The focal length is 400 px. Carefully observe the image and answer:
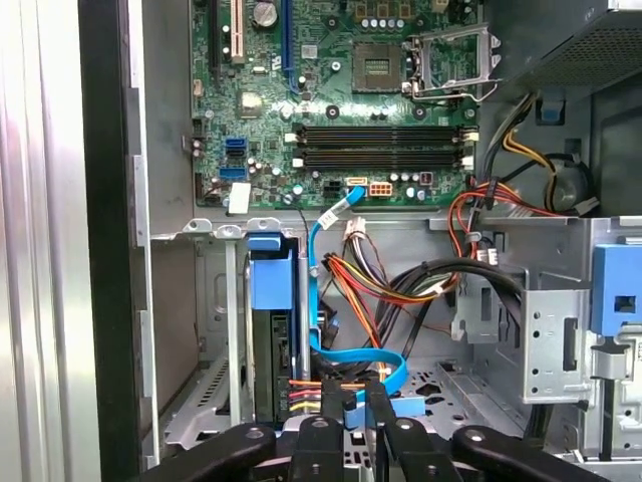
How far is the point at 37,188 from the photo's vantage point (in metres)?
0.36

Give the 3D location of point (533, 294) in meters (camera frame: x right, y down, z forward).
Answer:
(0.110, 0.025, 0.205)

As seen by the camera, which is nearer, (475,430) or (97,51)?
(475,430)

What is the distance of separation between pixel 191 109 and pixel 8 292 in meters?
0.24

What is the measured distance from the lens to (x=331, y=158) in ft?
1.11

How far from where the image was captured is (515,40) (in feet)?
0.95

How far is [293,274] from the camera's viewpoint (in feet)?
0.70

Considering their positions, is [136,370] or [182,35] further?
[182,35]

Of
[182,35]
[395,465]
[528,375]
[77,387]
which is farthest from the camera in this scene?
[77,387]

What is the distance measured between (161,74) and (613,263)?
299mm

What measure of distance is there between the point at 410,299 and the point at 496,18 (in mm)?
236

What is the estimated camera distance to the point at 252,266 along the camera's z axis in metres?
0.20

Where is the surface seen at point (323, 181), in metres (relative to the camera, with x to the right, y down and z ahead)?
(0.002, -0.056, 0.342)

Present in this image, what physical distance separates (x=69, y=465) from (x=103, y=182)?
0.34m

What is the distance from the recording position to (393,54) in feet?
1.10

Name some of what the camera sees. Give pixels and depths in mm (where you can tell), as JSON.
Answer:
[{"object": "blue data cable", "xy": [351, 355]}, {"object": "disk", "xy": [269, 363], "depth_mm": 214}]

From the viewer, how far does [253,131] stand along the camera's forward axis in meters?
0.34

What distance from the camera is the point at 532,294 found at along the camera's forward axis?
205mm
